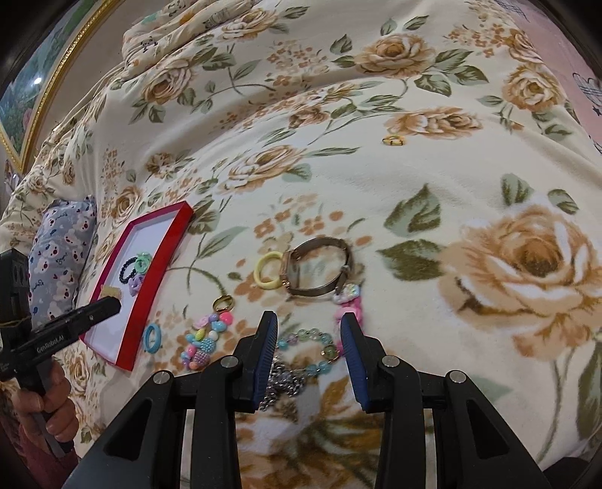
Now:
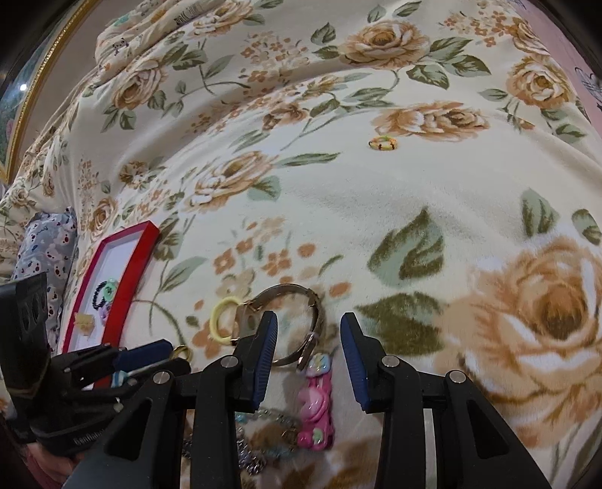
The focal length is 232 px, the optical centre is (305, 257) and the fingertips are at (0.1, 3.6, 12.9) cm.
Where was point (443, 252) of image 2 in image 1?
[440, 215]
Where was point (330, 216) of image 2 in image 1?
[353, 191]
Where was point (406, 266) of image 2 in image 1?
[412, 224]
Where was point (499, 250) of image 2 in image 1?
[484, 214]
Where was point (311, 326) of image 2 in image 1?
[343, 264]
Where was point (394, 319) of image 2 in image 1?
[405, 257]
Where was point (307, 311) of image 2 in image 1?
[339, 256]
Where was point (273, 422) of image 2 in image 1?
[313, 341]
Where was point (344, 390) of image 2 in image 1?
[372, 309]
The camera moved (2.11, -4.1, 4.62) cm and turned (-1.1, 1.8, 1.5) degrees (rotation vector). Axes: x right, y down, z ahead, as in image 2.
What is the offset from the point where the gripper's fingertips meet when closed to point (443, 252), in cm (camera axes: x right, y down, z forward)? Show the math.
In image 1: (440, 215)
Lens distortion: too large to triangulate
Estimated depth ≈ 13.2 cm
Right of the camera ≈ 9.0 cm
Down from the camera ≈ -0.3 cm
Offset = (right, down, depth) − fingertips = (9.0, -0.3, 13.2) − (0.1, 3.6, 12.9) = (8.9, -3.9, 0.3) cm
Would closing now pinch that exact spot? no
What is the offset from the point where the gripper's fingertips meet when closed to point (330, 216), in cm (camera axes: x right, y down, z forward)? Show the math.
In image 1: (353, 191)
Lens distortion: too large to triangulate
Estimated depth ≈ 18.7 cm
Right of the camera = (x − centre x) × depth ÷ focal length = (330 − 305) × 18.7 ÷ 232 = 2.0 cm
Down from the camera = (y − centre y) × depth ÷ focal length = (216 − 257) × 18.7 ÷ 232 = -3.3 cm
Offset = (right, down, depth) − fingertips = (2.0, -3.3, 18.7) − (0.1, 3.6, 12.9) = (1.9, -6.9, 5.8) cm
Would closing now pinch that exact spot? no
